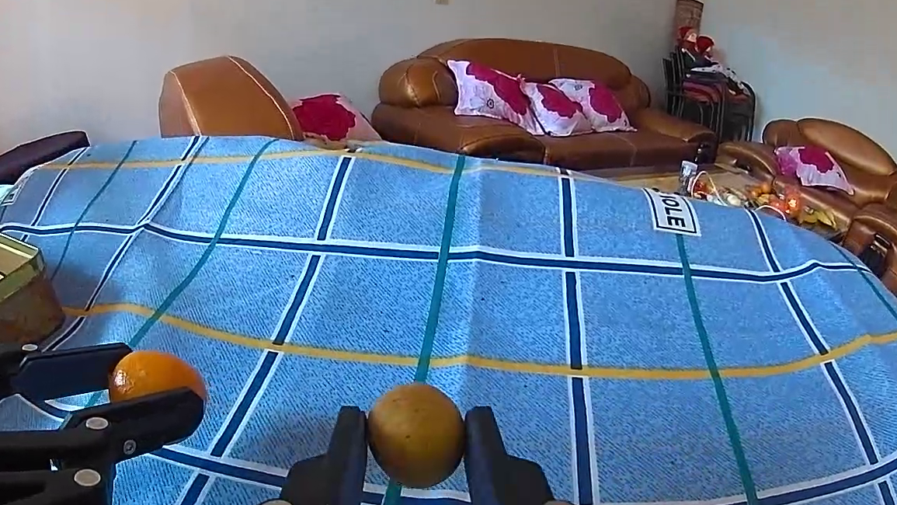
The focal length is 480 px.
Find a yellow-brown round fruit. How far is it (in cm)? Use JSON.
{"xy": [415, 423], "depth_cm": 11.1}
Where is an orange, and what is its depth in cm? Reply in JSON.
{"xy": [148, 371], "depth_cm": 15.8}
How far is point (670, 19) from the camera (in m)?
3.251
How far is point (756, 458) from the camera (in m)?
0.170
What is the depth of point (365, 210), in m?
0.309
